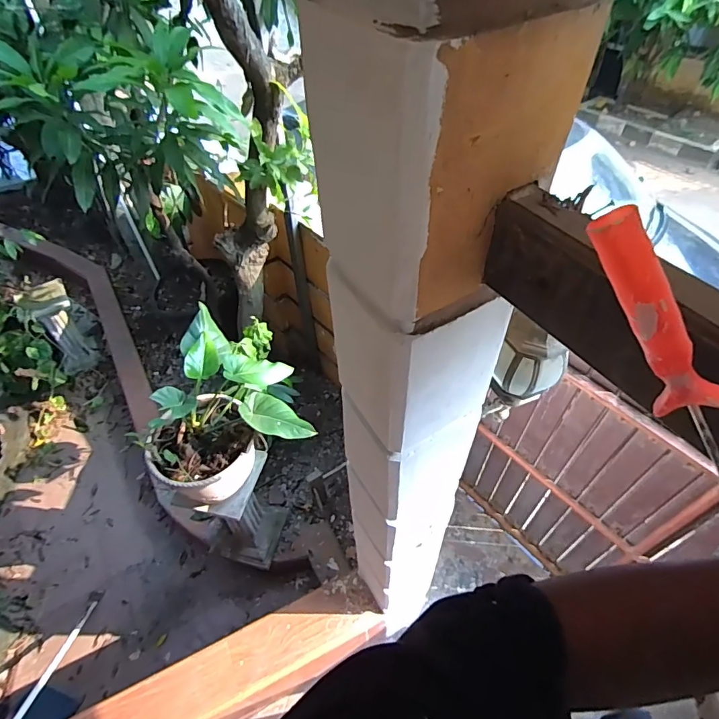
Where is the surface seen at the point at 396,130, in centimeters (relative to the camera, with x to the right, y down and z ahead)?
(3.0, -18.7, 36.4)

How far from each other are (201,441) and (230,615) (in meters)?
1.031

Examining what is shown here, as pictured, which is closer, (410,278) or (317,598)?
(410,278)

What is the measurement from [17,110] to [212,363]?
935mm

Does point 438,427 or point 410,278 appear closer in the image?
point 410,278

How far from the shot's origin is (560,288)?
44.5 centimetres

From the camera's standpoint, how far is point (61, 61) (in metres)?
1.223

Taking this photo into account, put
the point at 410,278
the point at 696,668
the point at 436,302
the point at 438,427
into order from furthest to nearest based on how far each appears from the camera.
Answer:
the point at 438,427 > the point at 436,302 > the point at 410,278 > the point at 696,668

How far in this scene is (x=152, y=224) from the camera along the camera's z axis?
232.9 centimetres

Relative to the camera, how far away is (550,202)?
0.447 metres

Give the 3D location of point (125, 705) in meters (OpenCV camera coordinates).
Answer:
(-0.791, 1.168, 1.509)

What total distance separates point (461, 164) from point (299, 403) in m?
2.326

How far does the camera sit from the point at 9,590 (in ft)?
7.166

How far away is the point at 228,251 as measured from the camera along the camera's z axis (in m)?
1.976

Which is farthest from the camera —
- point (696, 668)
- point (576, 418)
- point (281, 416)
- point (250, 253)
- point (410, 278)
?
point (250, 253)

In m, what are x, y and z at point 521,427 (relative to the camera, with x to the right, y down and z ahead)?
(0.723, 0.301, 1.991)

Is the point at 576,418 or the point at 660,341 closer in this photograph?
the point at 660,341

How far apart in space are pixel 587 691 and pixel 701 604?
9.0 cm

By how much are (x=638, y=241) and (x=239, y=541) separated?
2.137m

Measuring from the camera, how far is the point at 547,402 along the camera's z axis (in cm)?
179.7

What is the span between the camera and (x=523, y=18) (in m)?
0.343

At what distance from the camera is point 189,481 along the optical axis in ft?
5.129

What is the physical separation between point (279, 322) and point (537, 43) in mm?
2418
